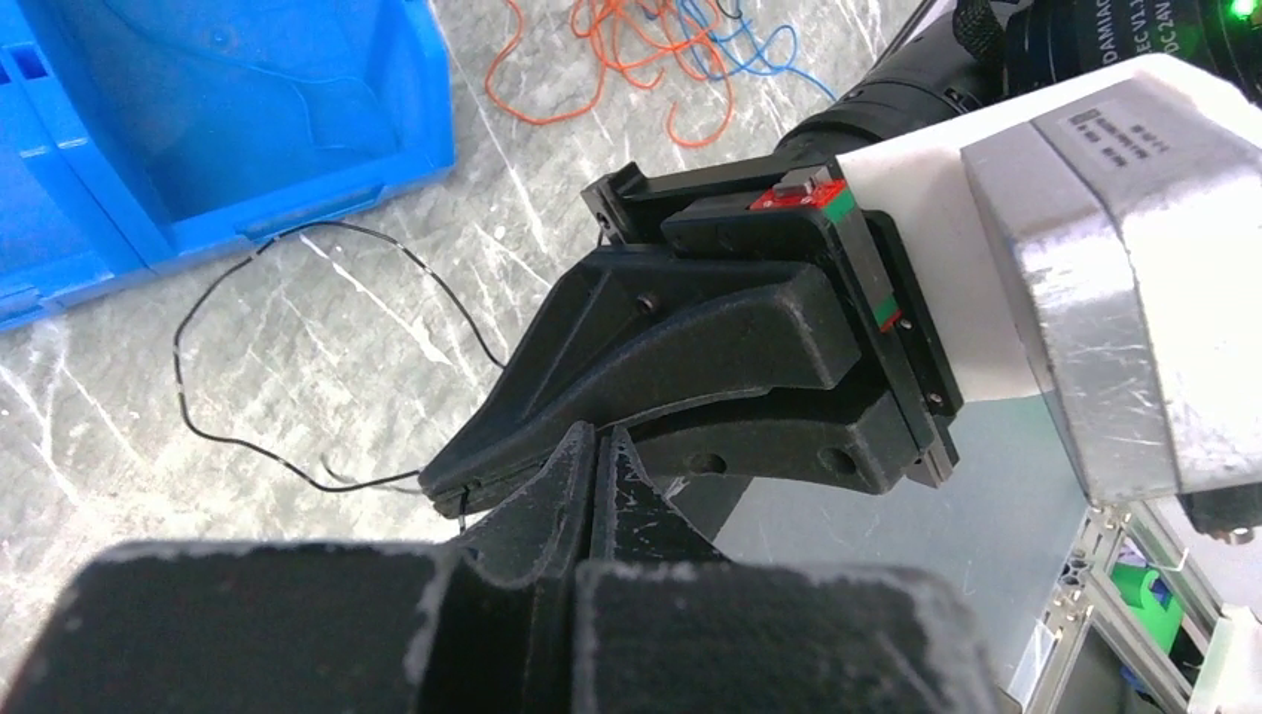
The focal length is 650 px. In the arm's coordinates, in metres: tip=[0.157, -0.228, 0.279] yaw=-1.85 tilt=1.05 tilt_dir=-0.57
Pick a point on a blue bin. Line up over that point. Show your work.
Blue bin: at (234, 118)
Going straight down, the gripper lands at: (419, 424)
Error right in the picture ≈ -0.108 m
Error up in the picture ≈ 0.166 m
Picture right, in the arm's axes = (cos(yaw), sin(yaw)) = (cos(-1.85), sin(-1.85)) = (-0.276, -0.961)
Picture up, in the arm's axes = (-sin(yaw), cos(yaw)) = (0.961, -0.276)
Move = error right · picture right + error up · picture up = -0.108 · (-0.276, -0.961) + 0.166 · (0.961, -0.276) = (0.189, 0.058) m
Target = tip + move = (0.157, -0.228) + (0.189, 0.058) = (0.346, -0.170) m
Distance to move = √(0.189² + 0.058²) = 0.198 m
Already lined up (within 0.02 m)? 0.198 ≥ 0.02, so no
